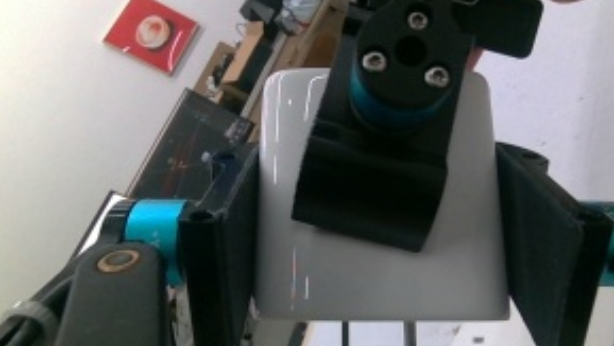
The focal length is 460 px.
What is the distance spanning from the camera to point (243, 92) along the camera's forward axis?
3.047 m

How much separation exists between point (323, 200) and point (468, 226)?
29mm

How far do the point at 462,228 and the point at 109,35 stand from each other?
12.294ft

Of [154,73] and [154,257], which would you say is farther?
[154,73]

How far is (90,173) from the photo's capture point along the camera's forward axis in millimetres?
3206

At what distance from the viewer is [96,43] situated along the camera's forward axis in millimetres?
3367

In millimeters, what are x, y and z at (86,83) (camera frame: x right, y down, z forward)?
(-1537, -623, 3302)

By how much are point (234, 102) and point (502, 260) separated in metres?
3.115

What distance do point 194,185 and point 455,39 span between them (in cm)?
185.9

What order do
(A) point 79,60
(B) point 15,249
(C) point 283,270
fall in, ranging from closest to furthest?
(C) point 283,270, (B) point 15,249, (A) point 79,60

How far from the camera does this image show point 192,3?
3.565 metres

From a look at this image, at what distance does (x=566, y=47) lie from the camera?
0.297 meters

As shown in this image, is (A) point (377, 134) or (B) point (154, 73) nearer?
(A) point (377, 134)

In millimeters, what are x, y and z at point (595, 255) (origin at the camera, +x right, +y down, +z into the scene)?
(41, 12, 62)

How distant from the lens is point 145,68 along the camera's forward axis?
3409 mm

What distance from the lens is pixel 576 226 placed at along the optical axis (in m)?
0.063

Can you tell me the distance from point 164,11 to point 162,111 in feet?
2.544

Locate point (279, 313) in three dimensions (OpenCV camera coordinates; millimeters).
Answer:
(-5, 27, 90)

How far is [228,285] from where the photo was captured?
0.242 feet

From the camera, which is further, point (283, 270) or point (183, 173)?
point (183, 173)

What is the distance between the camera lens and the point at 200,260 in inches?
2.83

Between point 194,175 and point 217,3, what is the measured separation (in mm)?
2181

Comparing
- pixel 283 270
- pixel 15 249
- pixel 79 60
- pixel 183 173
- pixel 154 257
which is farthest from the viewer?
pixel 79 60
